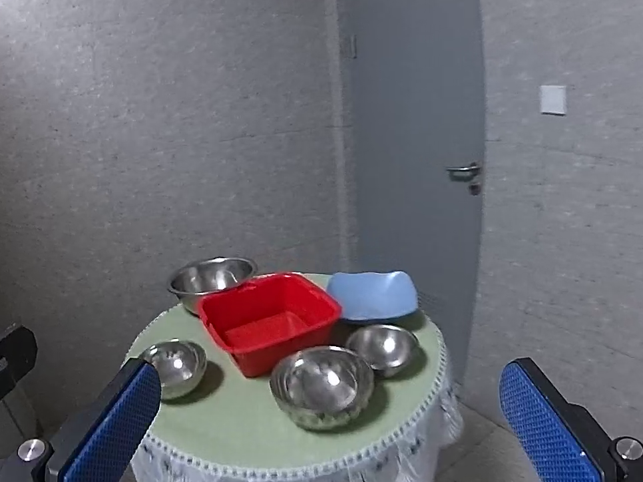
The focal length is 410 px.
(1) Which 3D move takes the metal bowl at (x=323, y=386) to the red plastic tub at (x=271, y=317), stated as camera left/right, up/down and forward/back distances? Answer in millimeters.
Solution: left: 106 mm, up: 56 mm and forward: 240 mm
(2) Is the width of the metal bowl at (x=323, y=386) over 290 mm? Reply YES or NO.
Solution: NO
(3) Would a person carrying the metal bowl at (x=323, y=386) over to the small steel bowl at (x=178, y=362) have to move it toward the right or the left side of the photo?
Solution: left
